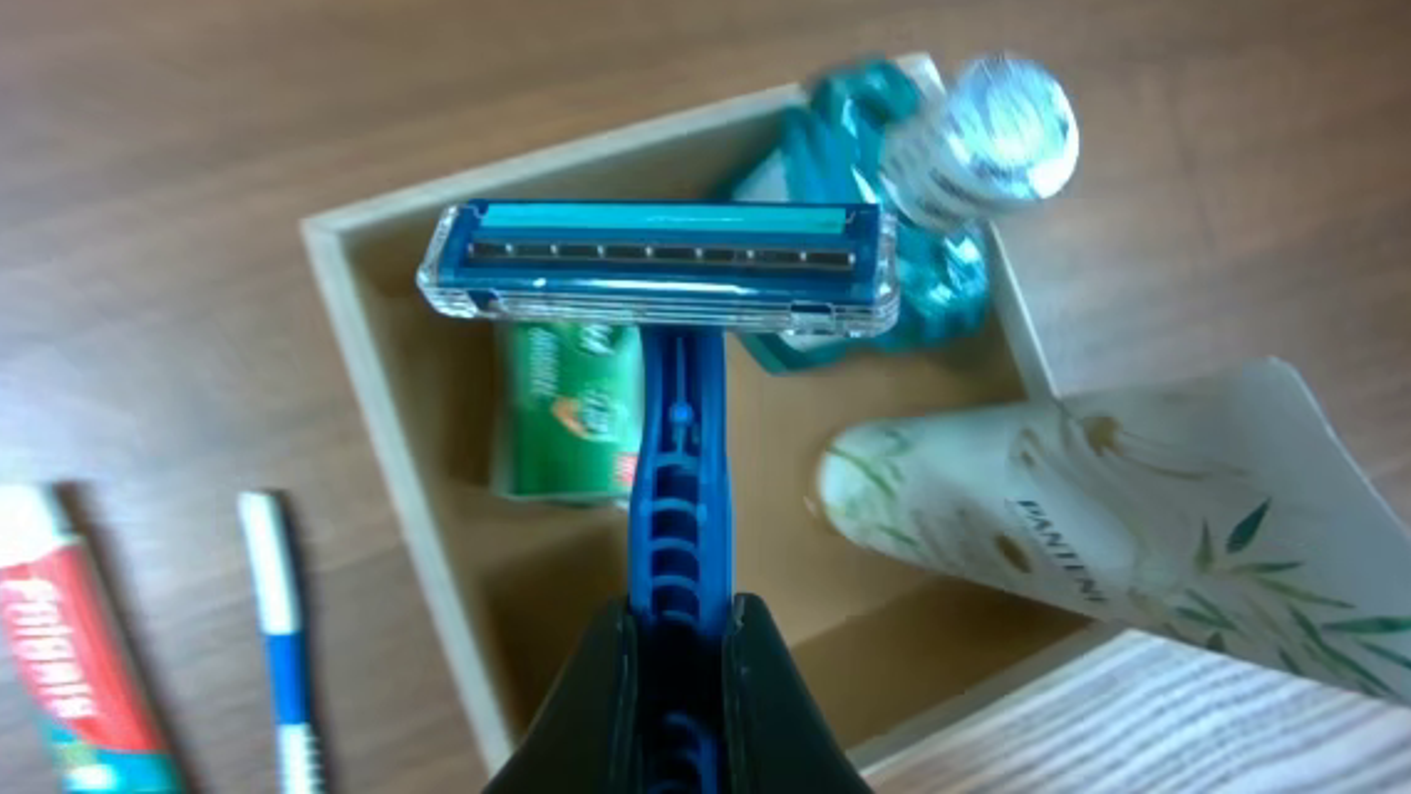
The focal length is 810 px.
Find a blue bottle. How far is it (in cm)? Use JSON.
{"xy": [960, 152], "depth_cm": 16.2}
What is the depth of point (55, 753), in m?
0.265
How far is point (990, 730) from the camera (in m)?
0.333
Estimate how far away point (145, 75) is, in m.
0.296
